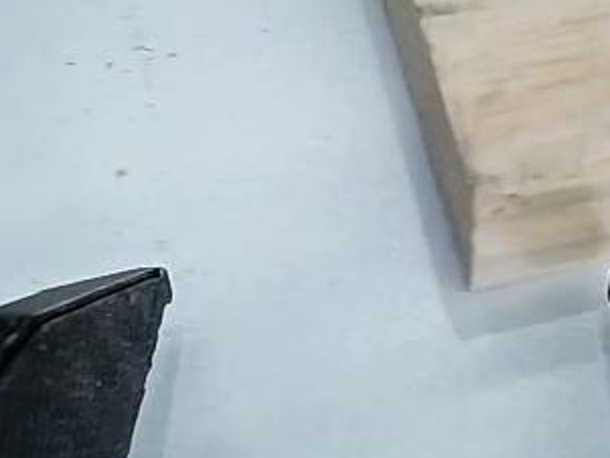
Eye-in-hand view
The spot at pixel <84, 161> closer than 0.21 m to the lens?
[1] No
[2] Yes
[2]
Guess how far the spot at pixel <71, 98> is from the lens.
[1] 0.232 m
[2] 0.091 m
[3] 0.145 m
[3]
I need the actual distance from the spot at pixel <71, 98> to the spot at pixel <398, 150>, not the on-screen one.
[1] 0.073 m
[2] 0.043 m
[1]
